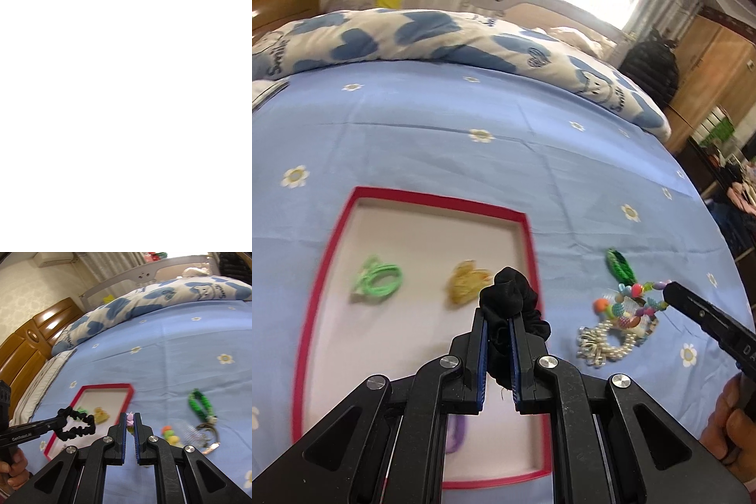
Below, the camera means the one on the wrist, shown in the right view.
Please compare the point at (501,51) and the black fabric scrunchie located at (513,299) and say which is nearer to the camera.

The black fabric scrunchie located at (513,299).

How far is the tray located at (318,279) from me, looking through this camera? Roughly is fine.

164 mm.

camera to the point at (584,100) distance pls
Roughly is fine.

710 mm.

Can you tell how far the point at (319,189) is from the camera? Roughly is fine.

233 mm.

